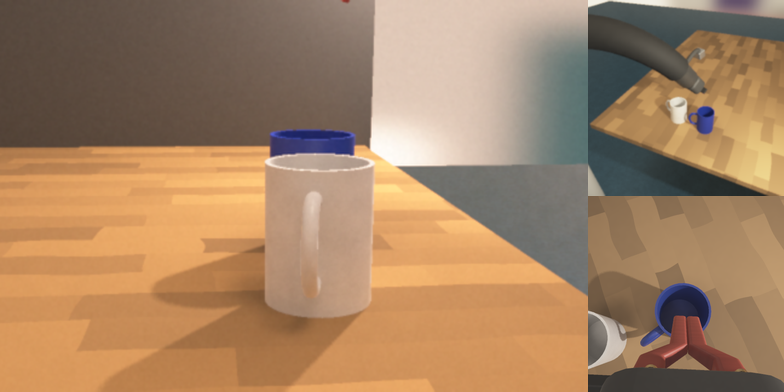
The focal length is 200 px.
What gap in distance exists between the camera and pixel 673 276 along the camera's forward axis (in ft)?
1.187

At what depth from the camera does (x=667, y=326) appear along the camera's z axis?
33.7 centimetres

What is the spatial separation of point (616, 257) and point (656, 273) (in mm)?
81

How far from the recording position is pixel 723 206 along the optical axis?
15.84 inches

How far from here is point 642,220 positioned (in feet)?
1.255

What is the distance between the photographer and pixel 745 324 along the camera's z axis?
1.157 feet

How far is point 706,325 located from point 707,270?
14.7 centimetres

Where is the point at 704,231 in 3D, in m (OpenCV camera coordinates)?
(0.036, -0.121, 0.387)

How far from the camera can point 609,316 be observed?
338 millimetres

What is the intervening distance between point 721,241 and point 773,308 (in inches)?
6.05

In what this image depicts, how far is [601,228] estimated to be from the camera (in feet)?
1.223

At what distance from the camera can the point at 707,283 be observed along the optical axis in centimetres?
36.4

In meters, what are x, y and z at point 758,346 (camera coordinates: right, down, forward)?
(0.123, 0.090, 0.346)

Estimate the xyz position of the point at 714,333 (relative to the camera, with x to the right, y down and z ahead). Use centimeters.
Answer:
(4.8, 6.8, 34.5)

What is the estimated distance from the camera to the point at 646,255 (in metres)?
0.367

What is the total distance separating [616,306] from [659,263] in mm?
110
